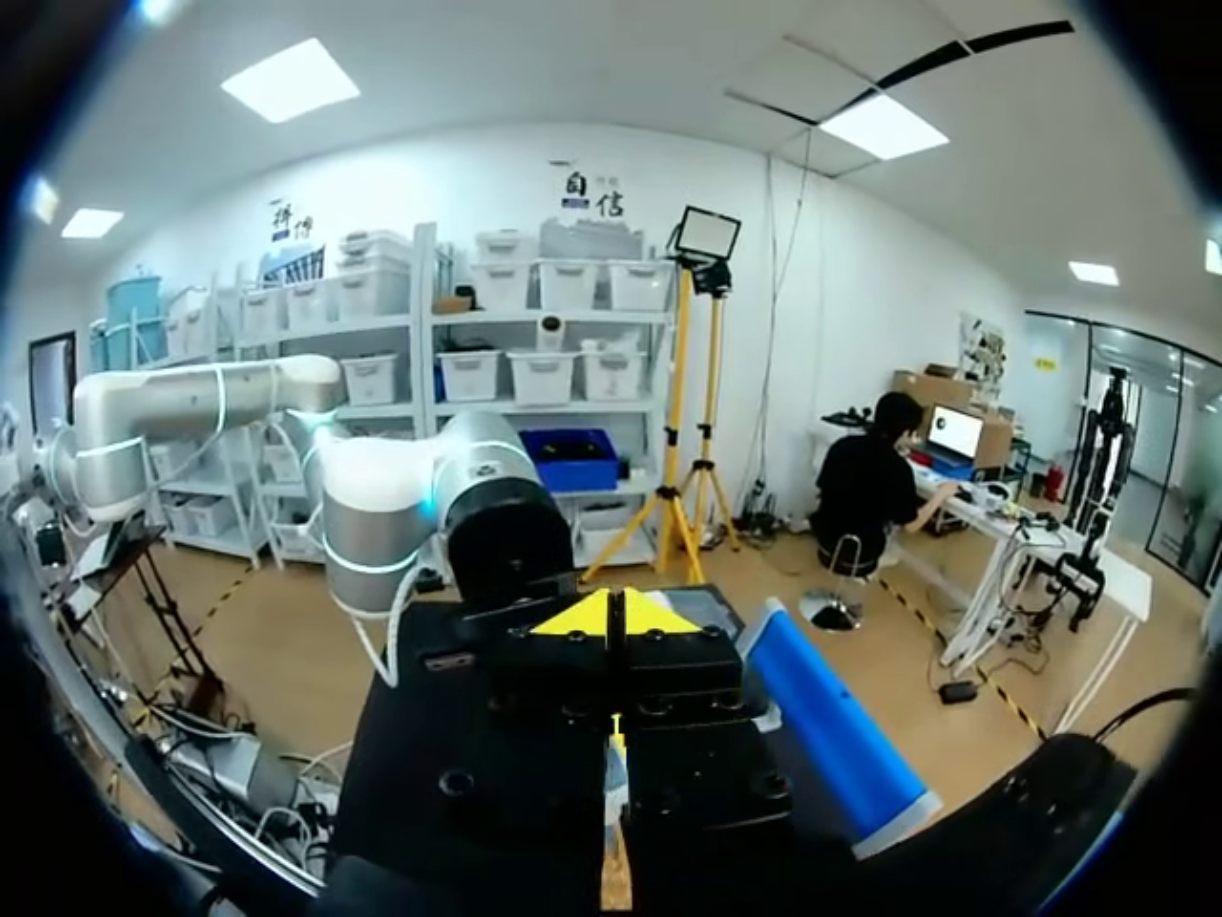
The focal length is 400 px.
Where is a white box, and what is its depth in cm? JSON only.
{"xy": [541, 373], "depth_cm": 167.9}
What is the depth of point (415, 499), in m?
0.321
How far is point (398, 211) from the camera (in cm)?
182.9
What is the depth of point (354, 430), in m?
1.880
